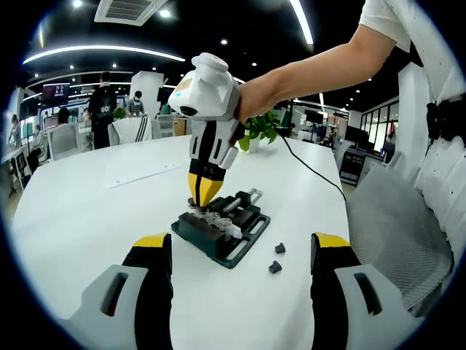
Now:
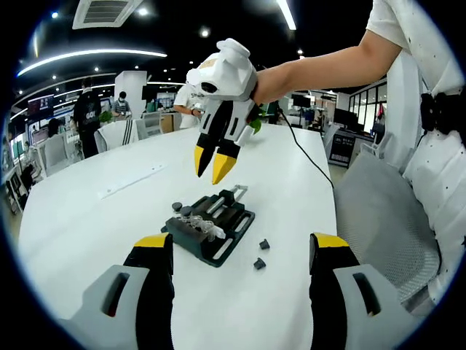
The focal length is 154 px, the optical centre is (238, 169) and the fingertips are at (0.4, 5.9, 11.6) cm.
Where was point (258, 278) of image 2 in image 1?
[273, 281]
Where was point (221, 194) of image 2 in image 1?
[238, 195]
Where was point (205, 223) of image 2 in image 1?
[222, 221]
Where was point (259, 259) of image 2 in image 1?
[275, 262]
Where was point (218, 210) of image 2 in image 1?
[234, 211]
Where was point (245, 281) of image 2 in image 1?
[259, 284]
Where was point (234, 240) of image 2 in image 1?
[249, 243]
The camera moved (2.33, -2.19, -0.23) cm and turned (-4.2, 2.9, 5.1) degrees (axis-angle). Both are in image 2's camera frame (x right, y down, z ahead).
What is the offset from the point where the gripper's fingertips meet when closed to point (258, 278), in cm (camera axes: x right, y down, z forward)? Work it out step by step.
Match in image 1: (273, 281)
Lens distortion: large, but it mostly cancels out here
Without the rotation = (273, 281) rotated by (4.2, -2.9, -5.1) degrees = (272, 261)
Shift in y = 261 - 278 = -17 px
Pixels from centre = 261 - 169 = 92 px
Depth = (focal length * move down - pixels from centre * move ahead) / shift = (154 * (-2.19) - 92 * (-0.23)) / (-17) = (-337.26 - (-21.16)) / (-17) = -316.1 / (-17) = 18.6 cm
Right of the camera ~ 3.0 cm
Down from the camera ~ 16.4 cm
Offset = (right, down, depth) - fingertips = (3.0, 16.4, 18.6) - (0.4, 5.9, 11.6) = (2.6, 10.5, 7.0) cm
Between the fingers? no
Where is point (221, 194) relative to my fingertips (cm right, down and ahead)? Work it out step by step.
Match in image 1: (238, 195)
Lens distortion: small
Without the rotation = (238, 195) rotated by (4.2, -2.9, -5.1) degrees = (232, 184)
Shift in x = 232 - 221 = 11 px
Pixels from centre = 232 - 238 = -6 px
Depth = (focal length * move right - pixels from centre * move ahead) / shift = (154 * 2.33 - (-6) * (-0.23)) / 11 = (358.82 - 1.38) / 11 = 357.44 / 11 = 32.5 cm
Right of the camera ~ -3.5 cm
Down from the camera ~ 5.4 cm
Offset = (right, down, depth) - fingertips = (-3.5, 5.4, 32.5) - (0.4, 5.9, 11.6) = (-3.9, -0.5, 20.9) cm
Between the fingers? no
